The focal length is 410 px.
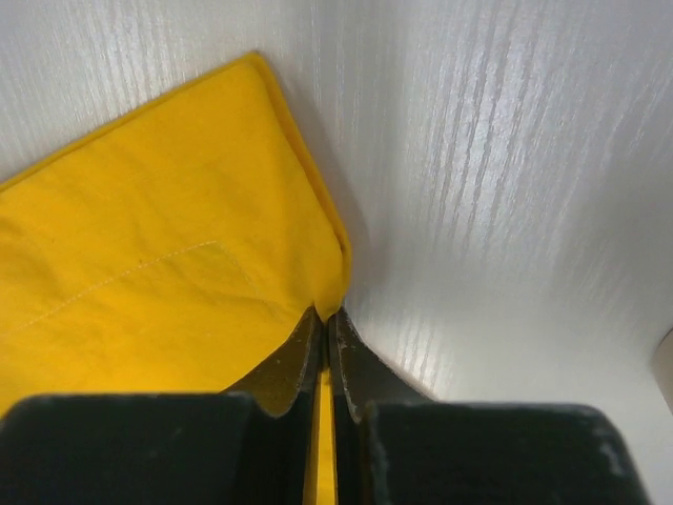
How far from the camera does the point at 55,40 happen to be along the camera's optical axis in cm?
10.0

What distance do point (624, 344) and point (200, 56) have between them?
0.161 meters

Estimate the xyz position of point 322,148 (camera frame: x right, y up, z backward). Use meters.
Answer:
(-0.004, 0.029, -0.111)

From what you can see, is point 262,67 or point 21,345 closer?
point 262,67

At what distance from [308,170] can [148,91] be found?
4.6 cm

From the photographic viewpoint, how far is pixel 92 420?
0.033m

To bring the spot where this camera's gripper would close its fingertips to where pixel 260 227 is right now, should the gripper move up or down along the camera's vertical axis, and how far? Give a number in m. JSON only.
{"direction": "up", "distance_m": 0.029}

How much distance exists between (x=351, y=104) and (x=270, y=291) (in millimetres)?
66

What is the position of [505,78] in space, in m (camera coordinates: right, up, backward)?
(0.040, 0.042, -0.096)

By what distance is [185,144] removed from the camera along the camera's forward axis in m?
0.113

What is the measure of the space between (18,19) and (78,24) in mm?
15

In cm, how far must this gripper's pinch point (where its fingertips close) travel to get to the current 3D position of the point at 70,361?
10.6

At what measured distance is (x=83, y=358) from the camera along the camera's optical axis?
162mm

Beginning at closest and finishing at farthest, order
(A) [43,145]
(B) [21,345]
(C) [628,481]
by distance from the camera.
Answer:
(C) [628,481] < (A) [43,145] < (B) [21,345]

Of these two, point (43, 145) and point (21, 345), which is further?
point (21, 345)

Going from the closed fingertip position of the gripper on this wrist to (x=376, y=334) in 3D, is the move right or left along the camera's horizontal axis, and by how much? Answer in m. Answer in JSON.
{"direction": "right", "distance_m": 0.018}

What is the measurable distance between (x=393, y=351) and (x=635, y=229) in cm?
8.6

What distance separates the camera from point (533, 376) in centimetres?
15.6

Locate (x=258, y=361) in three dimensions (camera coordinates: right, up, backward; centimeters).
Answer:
(-3.0, -4.0, -15.6)

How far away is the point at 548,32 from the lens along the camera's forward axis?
0.295 feet

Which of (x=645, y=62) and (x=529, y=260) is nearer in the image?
(x=645, y=62)

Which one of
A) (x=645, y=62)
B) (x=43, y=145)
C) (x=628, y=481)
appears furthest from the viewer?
(x=43, y=145)

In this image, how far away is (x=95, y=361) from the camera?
0.163 m

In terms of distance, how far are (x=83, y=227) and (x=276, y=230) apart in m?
0.063

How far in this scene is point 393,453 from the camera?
1.23 inches

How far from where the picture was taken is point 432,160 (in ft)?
0.360

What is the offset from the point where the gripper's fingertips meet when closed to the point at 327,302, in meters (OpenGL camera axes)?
(0.001, 0.005, 0.011)
